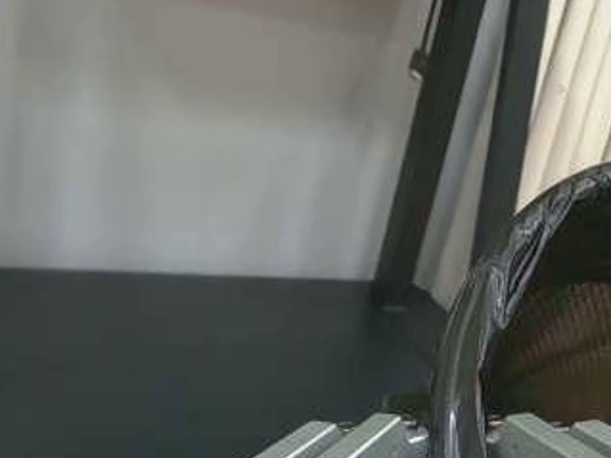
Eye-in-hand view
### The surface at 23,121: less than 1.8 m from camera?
yes

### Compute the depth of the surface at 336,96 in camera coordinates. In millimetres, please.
approx. 1019 mm

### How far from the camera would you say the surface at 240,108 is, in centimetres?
approx. 98.9 cm

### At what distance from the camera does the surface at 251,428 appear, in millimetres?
approx. 716 mm

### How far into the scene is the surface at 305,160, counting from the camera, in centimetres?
approx. 104.0 cm

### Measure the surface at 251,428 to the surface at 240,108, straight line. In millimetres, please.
approx. 438 mm

